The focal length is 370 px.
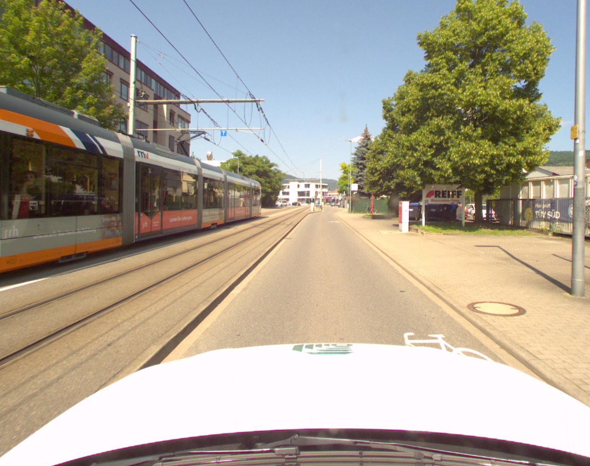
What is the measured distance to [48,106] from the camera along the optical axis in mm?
7833

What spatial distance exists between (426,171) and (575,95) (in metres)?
12.1

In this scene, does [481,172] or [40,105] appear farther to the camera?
[481,172]

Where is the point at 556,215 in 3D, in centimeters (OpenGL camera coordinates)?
(1139, 75, -1537)

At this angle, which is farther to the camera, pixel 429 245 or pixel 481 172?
pixel 481 172

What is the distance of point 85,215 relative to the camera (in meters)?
8.73

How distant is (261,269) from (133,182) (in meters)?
4.99

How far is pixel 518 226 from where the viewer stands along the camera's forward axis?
1826cm

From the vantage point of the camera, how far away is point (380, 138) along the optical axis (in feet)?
103

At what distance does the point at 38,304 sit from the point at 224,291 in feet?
8.03

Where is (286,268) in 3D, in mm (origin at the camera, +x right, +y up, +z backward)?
(-165, -806, -8851)

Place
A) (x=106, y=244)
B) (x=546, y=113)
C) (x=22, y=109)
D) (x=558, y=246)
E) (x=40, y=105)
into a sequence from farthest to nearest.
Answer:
(x=546, y=113) > (x=558, y=246) > (x=106, y=244) > (x=40, y=105) > (x=22, y=109)

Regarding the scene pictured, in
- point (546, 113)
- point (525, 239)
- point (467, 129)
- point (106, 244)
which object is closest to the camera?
point (106, 244)

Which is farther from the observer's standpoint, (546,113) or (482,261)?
(546,113)

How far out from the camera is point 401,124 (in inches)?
764

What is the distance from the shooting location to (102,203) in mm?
9472

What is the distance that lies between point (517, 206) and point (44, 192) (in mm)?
19874

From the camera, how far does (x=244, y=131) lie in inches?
760

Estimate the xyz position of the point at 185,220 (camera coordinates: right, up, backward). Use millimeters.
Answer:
(-4264, 519, -15002)

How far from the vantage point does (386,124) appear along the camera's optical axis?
29.7 meters

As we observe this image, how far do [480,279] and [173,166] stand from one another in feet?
35.4

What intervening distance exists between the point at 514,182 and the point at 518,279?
11382 mm

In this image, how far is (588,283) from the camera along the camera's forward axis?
6.33 meters
